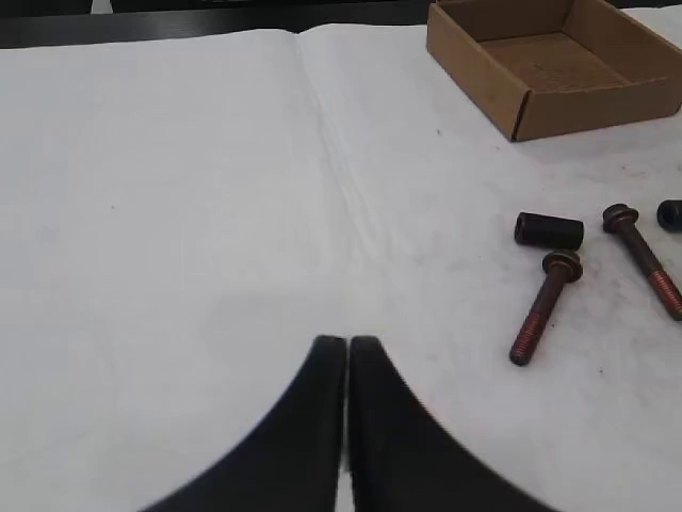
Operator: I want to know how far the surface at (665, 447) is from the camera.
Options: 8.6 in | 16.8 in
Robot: 8.6 in
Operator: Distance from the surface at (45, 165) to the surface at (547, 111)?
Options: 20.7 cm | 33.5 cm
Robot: 33.5 cm
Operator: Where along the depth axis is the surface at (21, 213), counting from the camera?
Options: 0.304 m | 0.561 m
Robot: 0.304 m
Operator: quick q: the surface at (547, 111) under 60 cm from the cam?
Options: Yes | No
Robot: Yes
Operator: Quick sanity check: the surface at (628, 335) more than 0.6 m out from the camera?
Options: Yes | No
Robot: No
